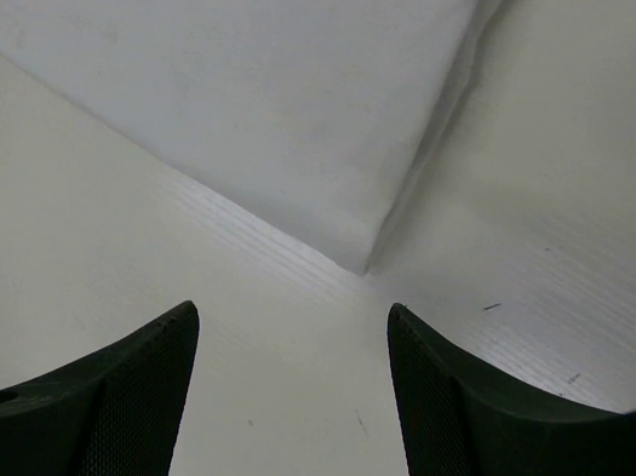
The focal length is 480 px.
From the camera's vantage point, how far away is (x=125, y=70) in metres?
0.247

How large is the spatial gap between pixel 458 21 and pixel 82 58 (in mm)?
194

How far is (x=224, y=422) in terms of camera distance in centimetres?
29.2

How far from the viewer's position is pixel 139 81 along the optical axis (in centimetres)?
24.5

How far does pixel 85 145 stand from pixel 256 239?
11.7 centimetres

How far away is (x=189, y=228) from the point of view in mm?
260

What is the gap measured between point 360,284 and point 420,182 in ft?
0.190

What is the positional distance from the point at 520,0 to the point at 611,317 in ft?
0.427

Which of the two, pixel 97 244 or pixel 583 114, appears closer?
pixel 583 114

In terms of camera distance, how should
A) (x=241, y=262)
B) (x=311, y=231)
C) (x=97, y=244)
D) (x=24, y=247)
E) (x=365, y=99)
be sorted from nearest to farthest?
(x=365, y=99), (x=311, y=231), (x=241, y=262), (x=97, y=244), (x=24, y=247)

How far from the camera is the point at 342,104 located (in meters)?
0.211

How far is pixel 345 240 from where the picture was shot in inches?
8.87

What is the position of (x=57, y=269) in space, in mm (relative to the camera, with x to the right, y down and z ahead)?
(-172, 21, 309)

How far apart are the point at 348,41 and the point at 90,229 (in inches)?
7.52

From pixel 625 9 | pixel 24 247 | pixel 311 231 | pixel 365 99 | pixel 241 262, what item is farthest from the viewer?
pixel 24 247

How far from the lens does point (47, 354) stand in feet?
1.113

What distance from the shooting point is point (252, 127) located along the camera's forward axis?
0.751 feet

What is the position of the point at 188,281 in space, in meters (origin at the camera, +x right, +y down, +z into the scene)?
(-0.074, 0.025, 0.271)

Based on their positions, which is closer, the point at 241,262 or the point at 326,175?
the point at 326,175

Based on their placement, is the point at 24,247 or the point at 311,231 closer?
the point at 311,231

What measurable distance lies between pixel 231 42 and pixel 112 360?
172 millimetres

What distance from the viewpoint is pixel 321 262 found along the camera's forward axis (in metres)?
0.237

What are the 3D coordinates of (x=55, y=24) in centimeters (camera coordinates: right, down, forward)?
(-14.2, -11.5, 25.5)
